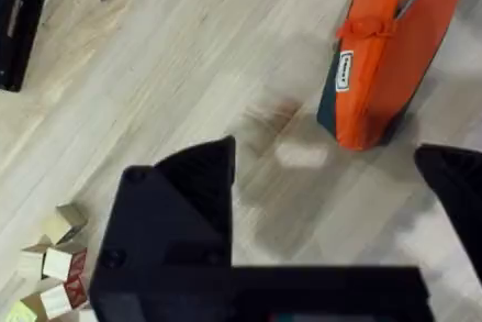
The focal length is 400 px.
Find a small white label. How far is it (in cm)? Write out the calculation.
Position in the image: (347, 54)
Opposite edges: (340, 92), (346, 50)
Size in the image = sqrt((346 - 340)**2 + (92 - 50)**2) = 42 px
True size ~ 3.7 cm
Distance from the camera = focal length * true size / size in the image = 400 * 3.7 / 42 = 35.2 cm
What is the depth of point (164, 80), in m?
0.453
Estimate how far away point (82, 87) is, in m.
0.472
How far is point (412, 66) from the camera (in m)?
0.348
